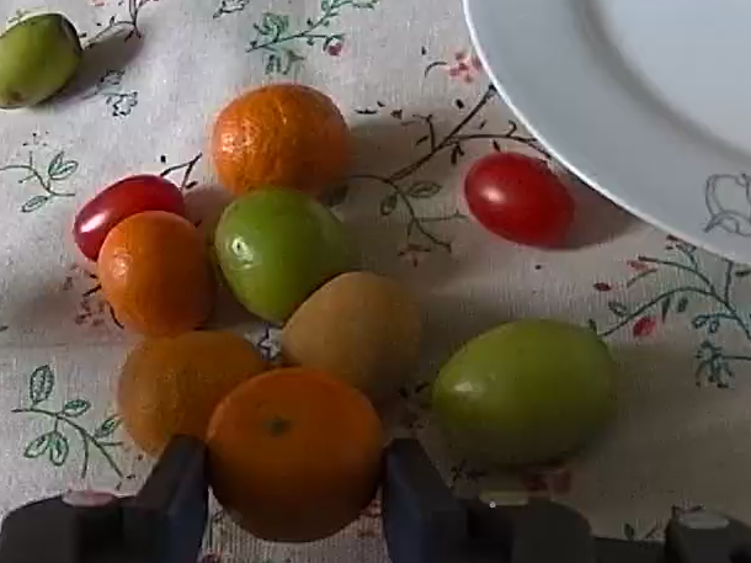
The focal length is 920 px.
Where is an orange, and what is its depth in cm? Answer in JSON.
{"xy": [294, 453], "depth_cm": 13.6}
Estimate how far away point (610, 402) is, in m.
0.166
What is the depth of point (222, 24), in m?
0.278
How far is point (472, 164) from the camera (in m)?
0.210
